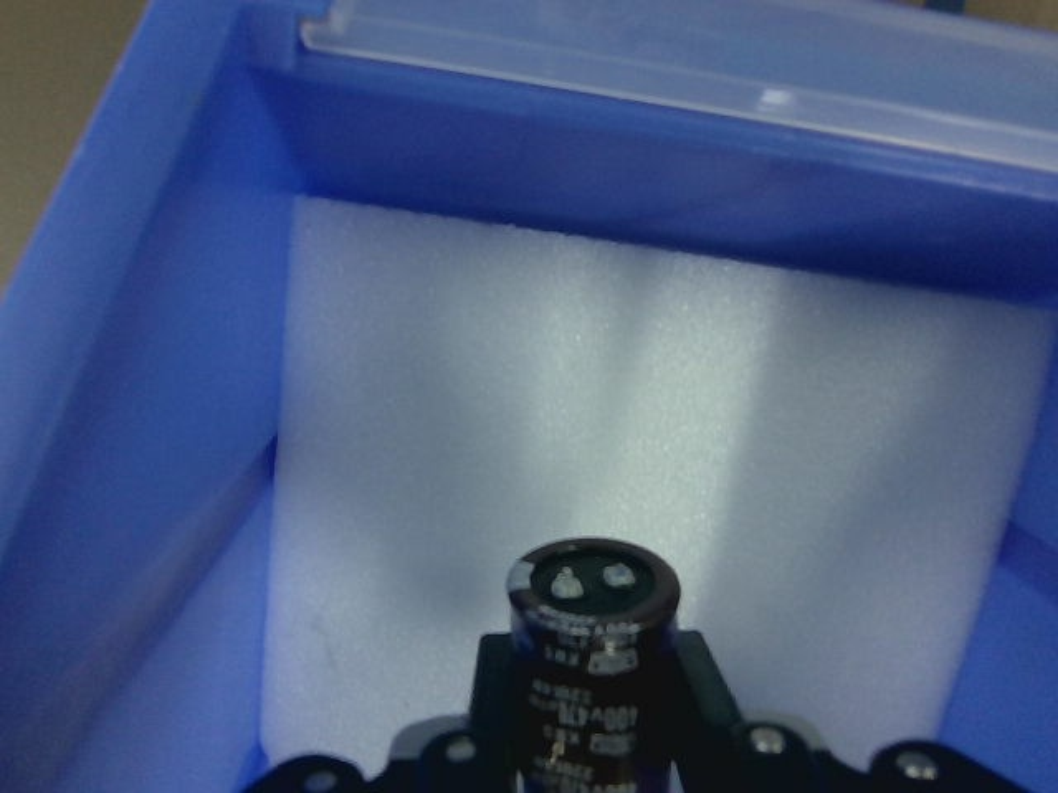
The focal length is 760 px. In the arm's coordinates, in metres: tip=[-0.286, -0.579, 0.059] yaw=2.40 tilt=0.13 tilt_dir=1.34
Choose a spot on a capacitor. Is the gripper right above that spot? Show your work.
Capacitor: pixel (592, 602)
Where the gripper would land: (590, 678)
Gap right in the image ≈ -0.002 m
Gap up in the image ≈ 0.031 m
Image right, in the arm's axes = (cos(yaw), sin(yaw)) = (cos(2.40), sin(2.40)) = (-0.737, 0.675)
Image up, in the arm's axes = (-sin(yaw), cos(yaw)) = (-0.675, -0.737)
Move = gap right × image right + gap up × image up = -0.002 × (-0.737, 0.675) + 0.031 × (-0.675, -0.737) = (-0.019, -0.024) m
Goal = tip + move = (-0.286, -0.579) + (-0.019, -0.024) = (-0.305, -0.603) m
Distance to move = √((-0.019)² + (-0.024)²) = 0.031 m
Lined up (within 0.02 m)? 0.031 ≥ 0.02, so no
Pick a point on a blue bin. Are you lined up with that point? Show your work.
Blue bin: pixel (850, 139)
Where the gripper would land: (590, 678)
Gap right in the image ≈ 0.049 m
Gap up in the image ≈ 0.107 m
Image right, in the arm's axes = (cos(yaw), sin(yaw)) = (cos(2.40), sin(2.40)) = (-0.737, 0.675)
Image up, in the arm's axes = (-sin(yaw), cos(yaw)) = (-0.675, -0.737)
Move = gap right × image right + gap up × image up = 0.049 × (-0.737, 0.675) + 0.107 × (-0.675, -0.737) = (-0.108, -0.046) m
Goal = tip + move = (-0.286, -0.579) + (-0.108, -0.046) = (-0.394, -0.625) m
Distance to move = √((-0.108)² + (-0.046)²) = 0.117 m
Lined up (within 0.02 m)? 0.117 ≥ 0.02, so no
